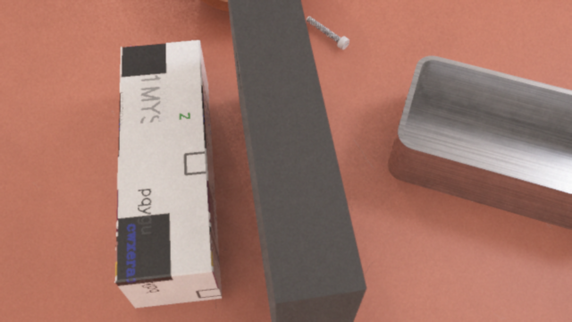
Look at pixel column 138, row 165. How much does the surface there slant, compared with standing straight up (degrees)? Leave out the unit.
90

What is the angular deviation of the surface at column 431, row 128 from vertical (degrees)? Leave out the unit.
90

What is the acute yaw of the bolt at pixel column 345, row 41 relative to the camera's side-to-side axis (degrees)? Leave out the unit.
43

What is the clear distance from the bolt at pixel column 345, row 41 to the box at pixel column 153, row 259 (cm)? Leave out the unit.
7.7

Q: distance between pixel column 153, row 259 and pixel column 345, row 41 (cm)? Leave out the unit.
18.5

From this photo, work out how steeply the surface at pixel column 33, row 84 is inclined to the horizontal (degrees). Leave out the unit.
0

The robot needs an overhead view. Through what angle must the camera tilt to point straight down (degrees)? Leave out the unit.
29

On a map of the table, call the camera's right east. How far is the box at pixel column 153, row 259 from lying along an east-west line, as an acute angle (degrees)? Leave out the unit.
83

